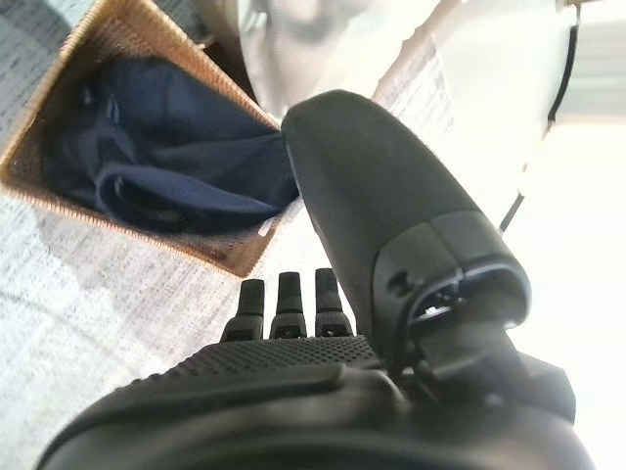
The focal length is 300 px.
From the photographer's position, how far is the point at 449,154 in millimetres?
1652

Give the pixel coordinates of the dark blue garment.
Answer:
(166, 166)

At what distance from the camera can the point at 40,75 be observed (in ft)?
1.832

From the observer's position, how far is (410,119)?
1351 millimetres

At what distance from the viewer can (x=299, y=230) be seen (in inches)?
44.07

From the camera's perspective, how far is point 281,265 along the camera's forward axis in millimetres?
1119
